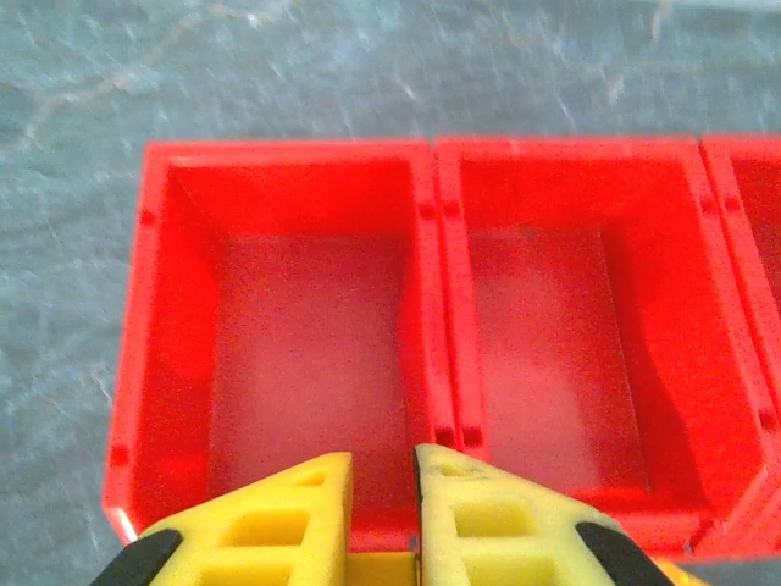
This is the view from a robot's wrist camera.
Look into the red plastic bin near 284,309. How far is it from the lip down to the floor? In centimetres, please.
7.6 cm

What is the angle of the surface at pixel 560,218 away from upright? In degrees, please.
0°

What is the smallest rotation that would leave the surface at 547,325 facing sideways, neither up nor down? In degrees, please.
89°

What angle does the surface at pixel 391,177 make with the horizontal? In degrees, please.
87°

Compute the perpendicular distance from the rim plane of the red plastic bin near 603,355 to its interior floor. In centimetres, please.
7.7 cm

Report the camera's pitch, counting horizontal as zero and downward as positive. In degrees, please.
72°

